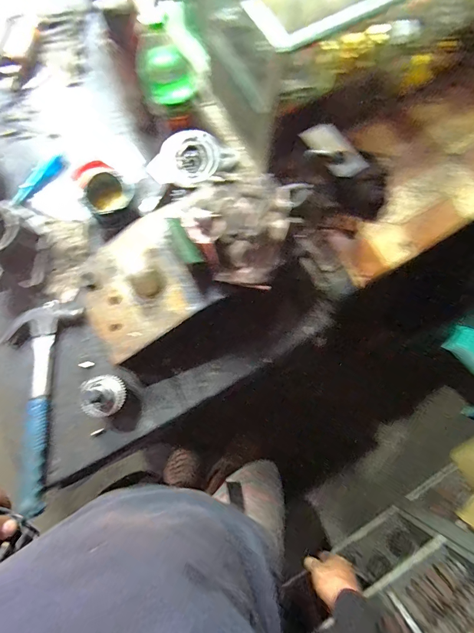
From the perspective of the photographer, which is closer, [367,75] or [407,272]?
[367,75]

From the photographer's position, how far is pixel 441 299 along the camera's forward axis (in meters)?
1.290

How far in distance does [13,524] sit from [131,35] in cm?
70.7

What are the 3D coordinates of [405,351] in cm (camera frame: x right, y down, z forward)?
(66.9, 13.7, 136.1)

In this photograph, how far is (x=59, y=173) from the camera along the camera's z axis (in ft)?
2.328

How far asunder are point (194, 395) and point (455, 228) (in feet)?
1.956

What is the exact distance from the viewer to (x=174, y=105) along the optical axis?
56.0 centimetres

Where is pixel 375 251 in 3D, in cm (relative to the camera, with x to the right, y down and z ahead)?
(26.6, -12.4, 65.7)

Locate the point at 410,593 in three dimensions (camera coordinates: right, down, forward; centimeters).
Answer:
(43.4, 69.1, 85.6)

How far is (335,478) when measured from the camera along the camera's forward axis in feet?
4.401

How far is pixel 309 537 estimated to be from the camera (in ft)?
4.220

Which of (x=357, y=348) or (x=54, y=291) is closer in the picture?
(x=54, y=291)

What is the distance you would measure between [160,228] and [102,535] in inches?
15.88

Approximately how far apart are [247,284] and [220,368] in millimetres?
168

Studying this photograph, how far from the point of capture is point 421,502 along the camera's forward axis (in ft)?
3.737

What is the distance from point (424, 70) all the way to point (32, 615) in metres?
1.015

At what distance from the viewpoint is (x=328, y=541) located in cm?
124.4

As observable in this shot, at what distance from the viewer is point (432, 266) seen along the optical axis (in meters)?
1.324

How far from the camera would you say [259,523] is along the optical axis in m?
0.602

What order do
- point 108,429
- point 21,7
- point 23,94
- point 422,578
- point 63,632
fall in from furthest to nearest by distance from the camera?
point 21,7 > point 422,578 > point 23,94 > point 108,429 > point 63,632

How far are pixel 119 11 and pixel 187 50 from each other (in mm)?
499

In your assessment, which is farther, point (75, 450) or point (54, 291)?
point (54, 291)

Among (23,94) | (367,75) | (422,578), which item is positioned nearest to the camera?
(367,75)
